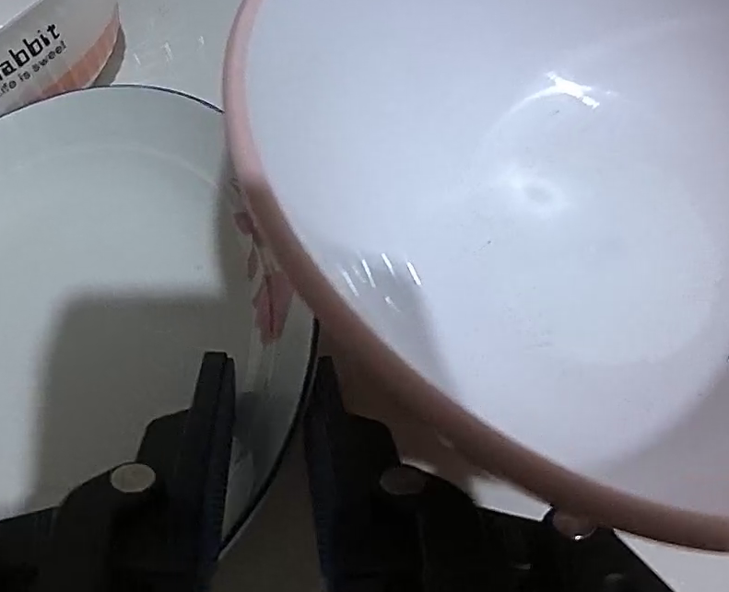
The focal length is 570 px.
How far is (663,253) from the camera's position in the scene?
139mm

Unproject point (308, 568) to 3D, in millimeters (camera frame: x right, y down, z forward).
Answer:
(-10, 62, 117)

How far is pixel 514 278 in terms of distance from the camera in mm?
138

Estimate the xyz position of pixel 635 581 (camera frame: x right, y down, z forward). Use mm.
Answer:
(38, 39, 63)

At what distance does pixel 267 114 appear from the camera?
3.11 inches

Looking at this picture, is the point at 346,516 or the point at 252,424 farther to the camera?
the point at 252,424

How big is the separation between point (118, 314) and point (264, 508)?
6.7cm

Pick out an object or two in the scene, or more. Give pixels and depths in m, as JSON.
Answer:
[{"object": "pink bowl", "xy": [642, 171], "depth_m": 0.147}]

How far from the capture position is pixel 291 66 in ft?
0.289

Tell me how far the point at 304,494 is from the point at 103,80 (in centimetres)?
18.2

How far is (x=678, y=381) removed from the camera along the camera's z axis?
0.125 metres

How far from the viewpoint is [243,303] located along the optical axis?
0.455ft

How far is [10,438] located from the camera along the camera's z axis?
0.134m

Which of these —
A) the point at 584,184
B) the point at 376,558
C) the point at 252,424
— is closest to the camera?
the point at 376,558

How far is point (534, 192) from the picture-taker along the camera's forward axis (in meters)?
0.146

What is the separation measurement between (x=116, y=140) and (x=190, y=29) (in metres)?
0.092

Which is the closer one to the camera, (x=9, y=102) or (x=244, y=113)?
(x=244, y=113)

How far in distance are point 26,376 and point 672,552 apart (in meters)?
0.176
